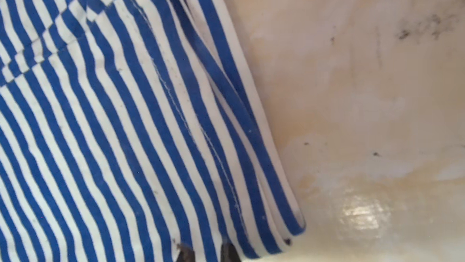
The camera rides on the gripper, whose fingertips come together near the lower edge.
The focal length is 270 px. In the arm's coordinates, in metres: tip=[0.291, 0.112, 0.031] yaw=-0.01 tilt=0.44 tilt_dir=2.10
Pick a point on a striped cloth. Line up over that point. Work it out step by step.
Striped cloth: at (54, 141)
Going straight down, the gripper lands at: (214, 231)
Gap right in the picture ≈ -0.074 m
Gap up in the picture ≈ 0.033 m
Picture right, in the arm's axes = (cos(yaw), sin(yaw)) = (cos(-0.01), sin(-0.01)) = (1.000, -0.010)
Picture up, in the arm's axes = (-sin(yaw), cos(yaw)) = (0.010, 1.000)
Move = gap right × picture right + gap up × picture up = -0.074 × (1.000, -0.010) + 0.033 × (0.010, 1.000) = (-0.074, 0.034) m
Target = tip + move = (0.291, 0.112) + (-0.074, 0.034) = (0.217, 0.146) m
Distance to move = √((-0.074)² + 0.034²) = 0.081 m
Lined up to begin with (within 0.02 m)? 0.081 ≥ 0.02, so no
